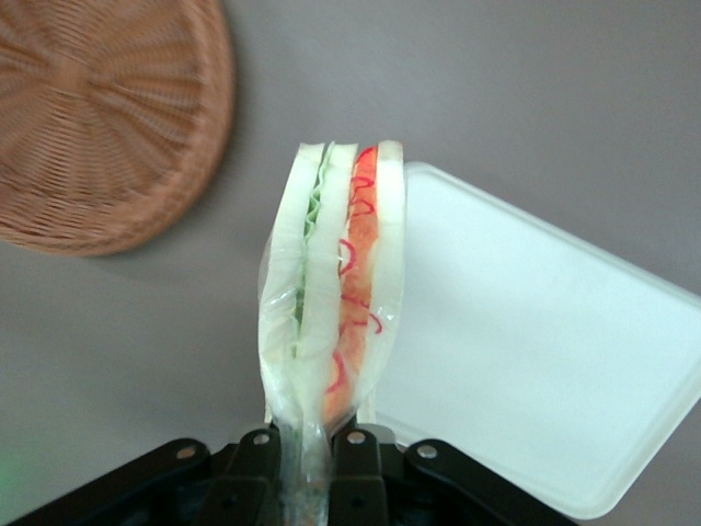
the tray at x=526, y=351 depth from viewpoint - 42.6 centimeters
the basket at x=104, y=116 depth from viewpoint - 36.8 centimeters
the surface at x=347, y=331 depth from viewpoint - 13.5 centimeters
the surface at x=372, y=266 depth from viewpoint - 14.6 centimeters
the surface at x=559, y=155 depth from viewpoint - 38.0 centimeters
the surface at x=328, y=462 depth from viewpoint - 11.9 centimeters
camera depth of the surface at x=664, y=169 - 38.0 centimeters
